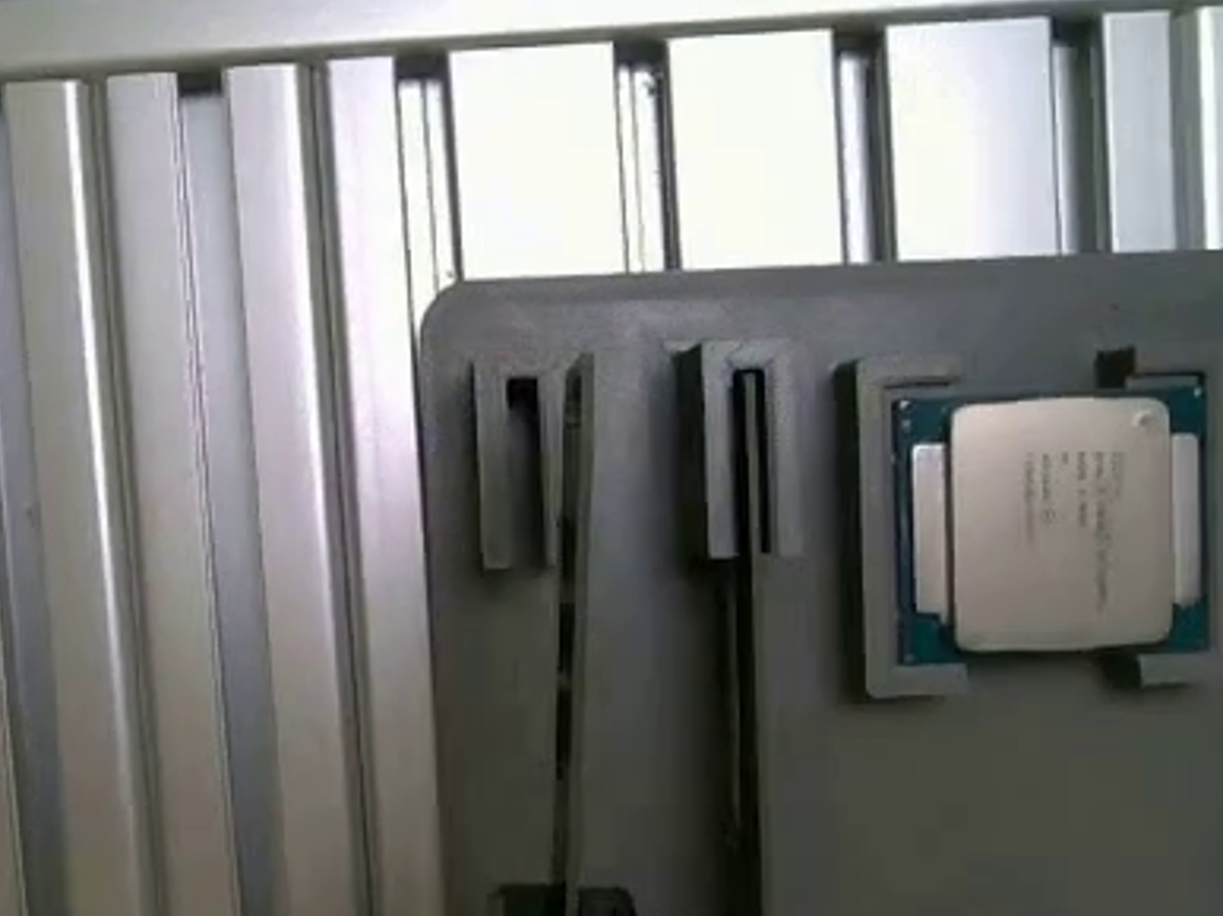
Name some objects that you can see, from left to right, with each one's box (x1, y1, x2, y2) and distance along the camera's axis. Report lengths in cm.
- black plastic part: [471, 360, 566, 572]; 21.5 cm
- black plastic part: [676, 341, 803, 562]; 20.3 cm
- black plastic part: [834, 354, 970, 701]; 20.5 cm
- silver computer processor: [945, 398, 1179, 651]; 20.2 cm

